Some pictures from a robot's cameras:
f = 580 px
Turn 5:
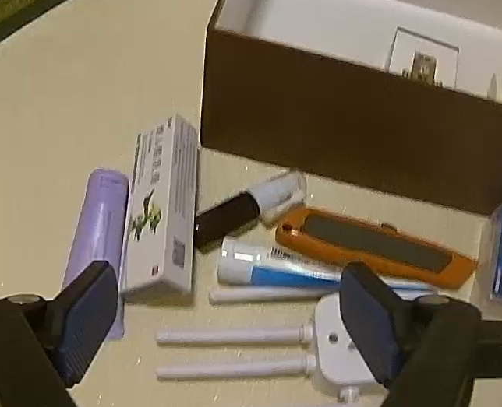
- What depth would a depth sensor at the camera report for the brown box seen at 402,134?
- 37.8 centimeters.
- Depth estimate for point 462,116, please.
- 35.2 centimeters.
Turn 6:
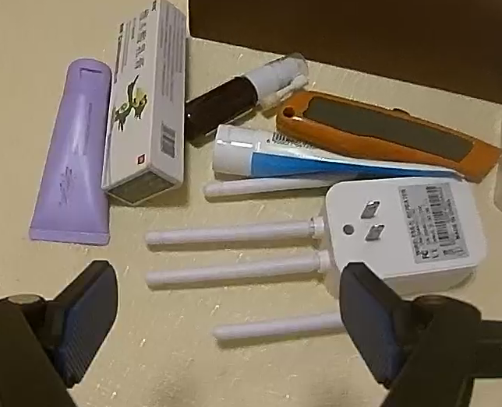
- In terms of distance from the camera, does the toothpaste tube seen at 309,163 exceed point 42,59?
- No.
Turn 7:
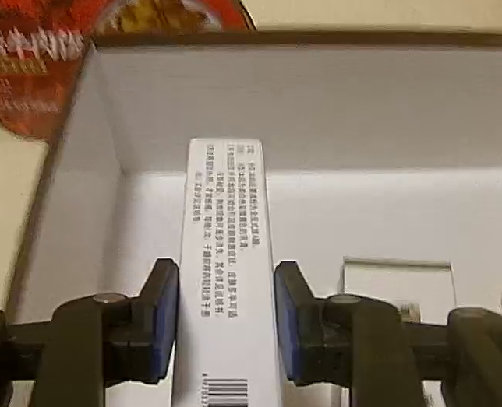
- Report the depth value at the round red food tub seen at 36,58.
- 37.1 centimeters.
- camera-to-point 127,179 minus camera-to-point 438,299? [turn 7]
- 9.0 centimeters.
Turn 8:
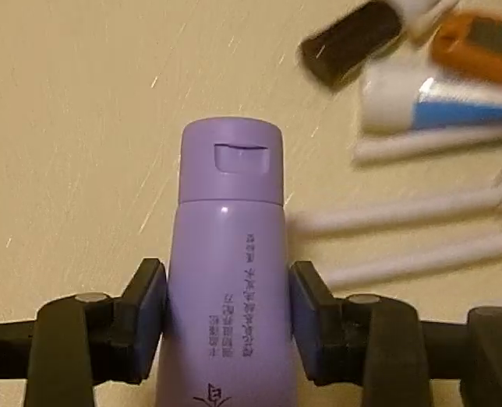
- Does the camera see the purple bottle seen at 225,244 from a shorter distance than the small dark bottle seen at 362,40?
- Yes.
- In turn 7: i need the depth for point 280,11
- 51.3 centimeters.
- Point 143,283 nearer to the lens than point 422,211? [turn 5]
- Yes.
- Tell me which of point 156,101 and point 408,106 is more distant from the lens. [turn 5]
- Point 156,101.
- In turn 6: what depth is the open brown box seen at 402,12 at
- 33.4 centimeters.
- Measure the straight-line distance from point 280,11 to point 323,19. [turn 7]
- 4.0 centimeters.
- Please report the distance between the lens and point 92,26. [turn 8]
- 28.5 centimeters.
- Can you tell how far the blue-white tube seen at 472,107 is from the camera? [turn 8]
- 22.5 centimeters.
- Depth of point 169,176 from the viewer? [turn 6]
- 30.5 centimeters.
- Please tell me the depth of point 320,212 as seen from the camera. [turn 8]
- 24.2 centimeters.
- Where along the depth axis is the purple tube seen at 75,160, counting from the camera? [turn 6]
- 32.3 centimeters.
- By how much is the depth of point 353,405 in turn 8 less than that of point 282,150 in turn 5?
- 21.0 centimeters.
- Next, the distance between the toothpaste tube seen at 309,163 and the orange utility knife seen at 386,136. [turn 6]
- 6.1 centimeters.
